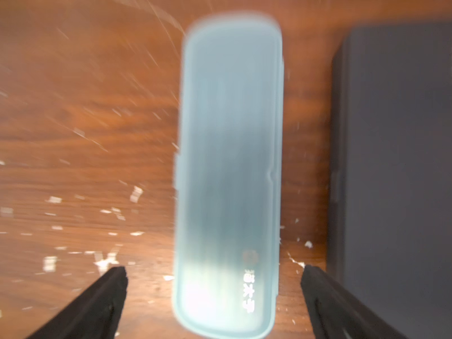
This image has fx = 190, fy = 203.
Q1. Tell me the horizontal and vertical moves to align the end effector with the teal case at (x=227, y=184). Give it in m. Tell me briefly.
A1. Approximately 0.016m right and 0.014m up.

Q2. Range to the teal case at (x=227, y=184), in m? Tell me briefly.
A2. Close to 0.146m.

